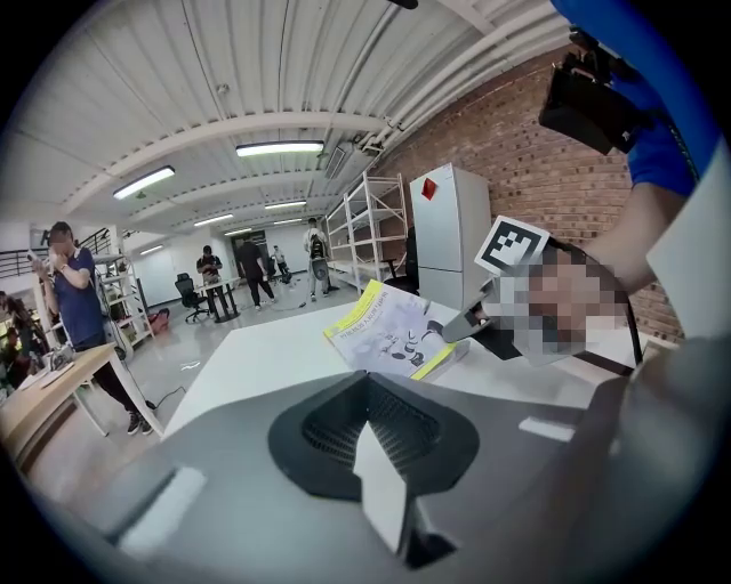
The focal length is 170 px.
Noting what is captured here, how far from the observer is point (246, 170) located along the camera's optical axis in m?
2.693

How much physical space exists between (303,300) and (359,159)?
3.091 m

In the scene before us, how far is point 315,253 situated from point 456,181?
2.919 m

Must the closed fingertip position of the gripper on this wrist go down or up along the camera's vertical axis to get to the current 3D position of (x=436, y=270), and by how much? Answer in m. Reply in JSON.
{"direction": "up", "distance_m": 0.221}

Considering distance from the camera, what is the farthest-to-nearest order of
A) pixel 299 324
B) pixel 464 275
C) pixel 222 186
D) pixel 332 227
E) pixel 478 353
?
pixel 332 227, pixel 222 186, pixel 464 275, pixel 299 324, pixel 478 353

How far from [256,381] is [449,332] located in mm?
341

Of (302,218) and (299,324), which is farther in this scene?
(302,218)

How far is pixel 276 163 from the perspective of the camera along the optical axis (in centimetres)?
281.5

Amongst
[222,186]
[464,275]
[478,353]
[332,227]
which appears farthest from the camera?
[332,227]

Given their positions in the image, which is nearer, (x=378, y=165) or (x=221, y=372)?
(x=221, y=372)

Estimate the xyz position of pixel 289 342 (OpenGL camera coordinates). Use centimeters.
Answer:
(-18.5, -13.4, -40.0)

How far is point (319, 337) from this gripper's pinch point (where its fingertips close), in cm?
32.9

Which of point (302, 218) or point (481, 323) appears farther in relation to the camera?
point (302, 218)

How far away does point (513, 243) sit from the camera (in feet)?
0.471

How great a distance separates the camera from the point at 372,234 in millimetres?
2360

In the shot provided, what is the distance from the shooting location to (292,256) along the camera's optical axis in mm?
5529

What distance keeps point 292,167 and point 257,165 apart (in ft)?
2.511

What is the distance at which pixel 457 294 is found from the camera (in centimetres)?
133.9

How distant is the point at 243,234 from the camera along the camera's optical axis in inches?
195.15

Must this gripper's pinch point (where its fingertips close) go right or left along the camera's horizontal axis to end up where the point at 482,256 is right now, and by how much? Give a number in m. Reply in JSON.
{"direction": "right", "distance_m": 0.129}

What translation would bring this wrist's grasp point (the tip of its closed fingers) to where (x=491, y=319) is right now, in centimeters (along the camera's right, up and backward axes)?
(14.4, 1.7, -6.6)

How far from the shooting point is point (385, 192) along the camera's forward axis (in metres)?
2.805

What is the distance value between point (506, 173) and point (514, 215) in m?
0.394

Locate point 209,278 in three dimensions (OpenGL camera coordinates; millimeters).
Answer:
(-3309, 222, -2968)

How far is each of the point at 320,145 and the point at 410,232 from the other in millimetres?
1805

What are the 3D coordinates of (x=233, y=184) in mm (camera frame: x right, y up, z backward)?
(-2862, 2320, -2899)

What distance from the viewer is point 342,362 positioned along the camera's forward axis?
303 mm
